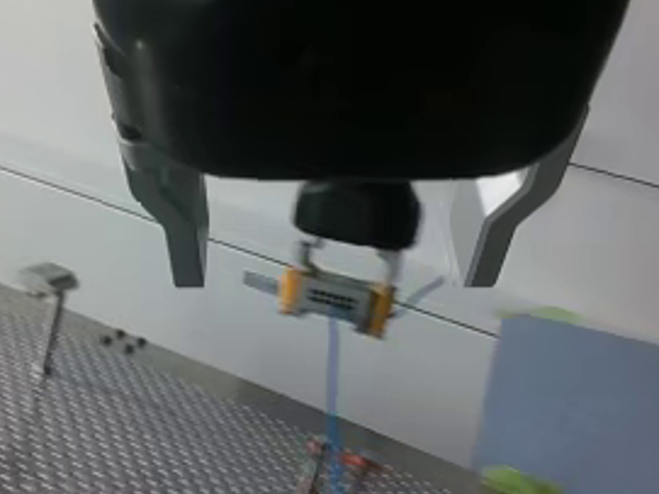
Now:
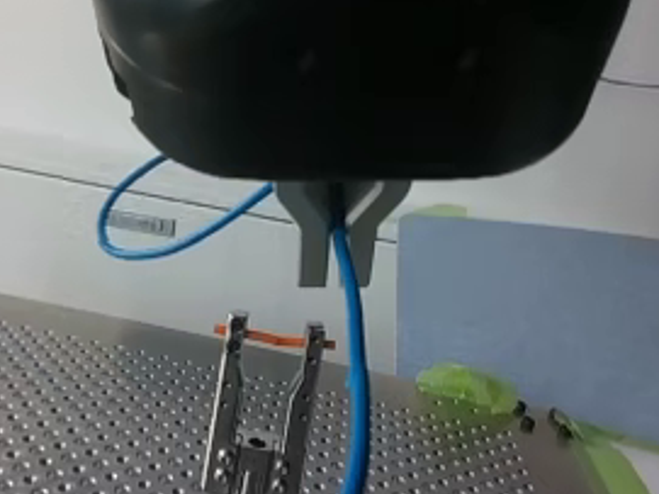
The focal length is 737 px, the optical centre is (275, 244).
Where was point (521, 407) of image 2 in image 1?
out of view
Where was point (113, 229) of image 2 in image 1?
[247, 289]
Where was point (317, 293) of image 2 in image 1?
[421, 371]
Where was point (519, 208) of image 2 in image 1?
[628, 317]
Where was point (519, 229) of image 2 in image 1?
[617, 343]
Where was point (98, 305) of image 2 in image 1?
[231, 351]
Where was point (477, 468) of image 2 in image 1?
out of view
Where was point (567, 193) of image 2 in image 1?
out of view
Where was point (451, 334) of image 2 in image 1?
[527, 435]
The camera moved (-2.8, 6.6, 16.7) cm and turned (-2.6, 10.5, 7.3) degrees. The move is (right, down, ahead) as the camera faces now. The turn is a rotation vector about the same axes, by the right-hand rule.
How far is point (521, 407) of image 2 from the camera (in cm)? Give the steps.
In image 1: out of view, so can't triangulate
Depth by eye ≈ 62.1 cm
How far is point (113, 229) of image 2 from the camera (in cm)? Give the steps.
In image 1: (247, 289)
Lens distortion: small
Corrected for the turn = (247, 289) rotated by (2.6, -10.5, -7.3) degrees = (114, 268)
Disparity in y = 268 - 229 = 39 px
Pixels from centre = 268 - 244 = 24 px
Depth = (focal length · move down - pixels from centre · move ahead) / disparity = (737 · 6.6 - 24 · 16.7) / 39 = (4864.2 - 400.8) / 39 = 4463.4 / 39 = 114.4 cm
